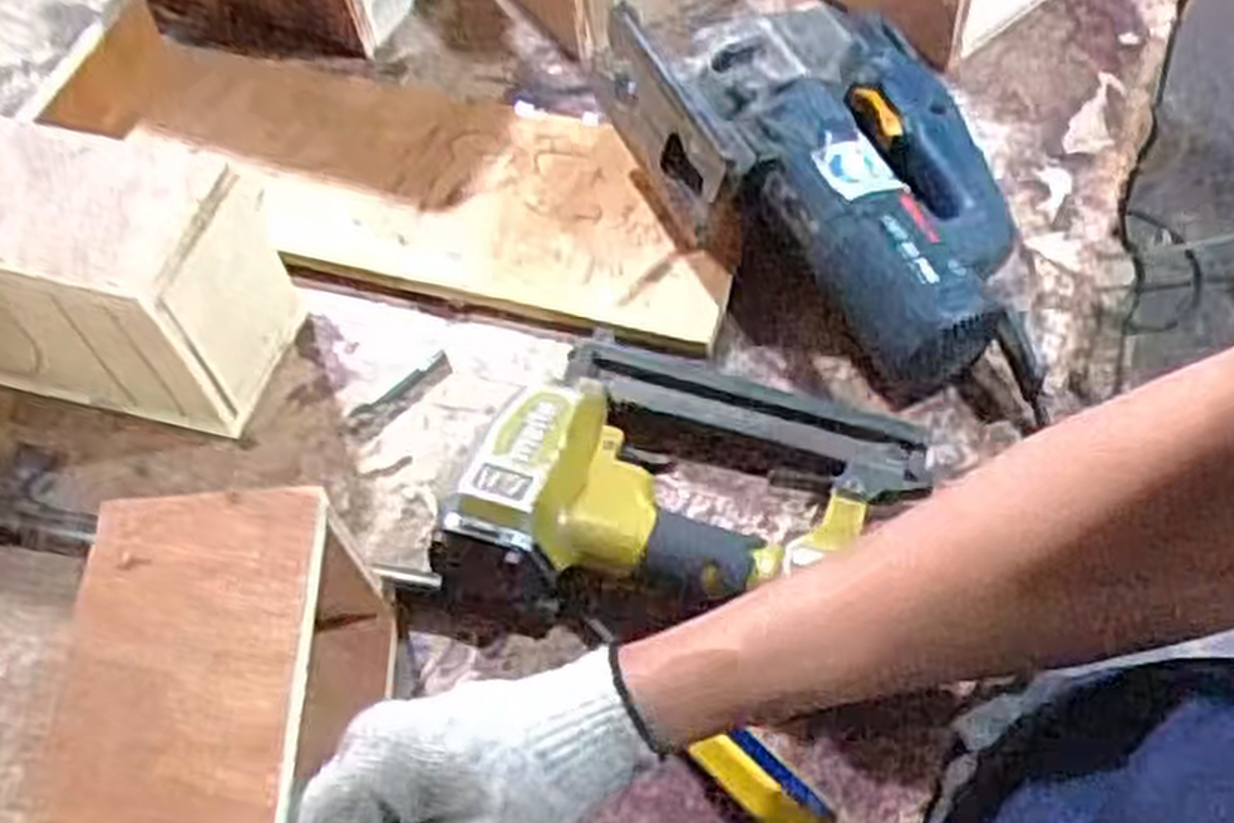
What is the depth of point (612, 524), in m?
0.528
